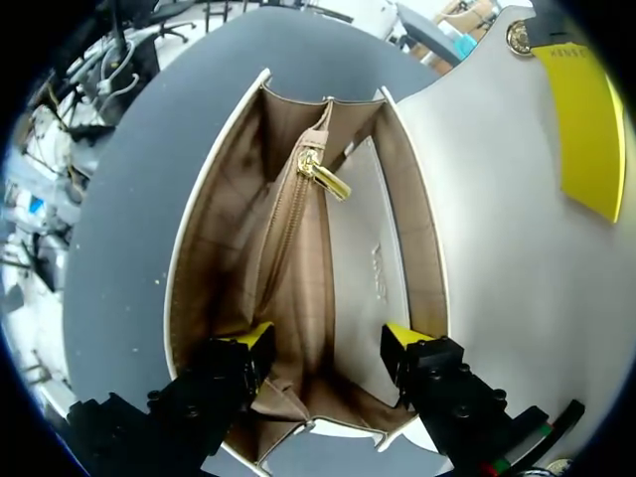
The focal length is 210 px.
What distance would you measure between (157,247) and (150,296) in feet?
0.142

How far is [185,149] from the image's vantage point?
6.15 inches

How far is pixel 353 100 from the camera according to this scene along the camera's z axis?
0.237m

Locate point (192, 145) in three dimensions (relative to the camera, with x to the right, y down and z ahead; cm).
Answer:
(-13.5, -10.1, 15.9)

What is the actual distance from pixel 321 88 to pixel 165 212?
237mm

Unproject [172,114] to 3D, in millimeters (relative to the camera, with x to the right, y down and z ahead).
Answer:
(-175, -149, 151)

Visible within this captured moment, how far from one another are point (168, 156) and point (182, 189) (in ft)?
0.147

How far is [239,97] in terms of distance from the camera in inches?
7.18

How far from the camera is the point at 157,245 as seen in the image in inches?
5.48

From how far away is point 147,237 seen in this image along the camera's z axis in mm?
136

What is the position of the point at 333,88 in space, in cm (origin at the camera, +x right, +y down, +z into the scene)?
(0.6, -21.6, 22.9)

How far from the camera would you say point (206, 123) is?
0.166 m

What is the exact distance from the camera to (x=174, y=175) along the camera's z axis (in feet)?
0.494

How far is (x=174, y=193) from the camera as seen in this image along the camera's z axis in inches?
5.89

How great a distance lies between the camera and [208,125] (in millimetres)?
167

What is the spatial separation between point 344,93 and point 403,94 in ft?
0.440
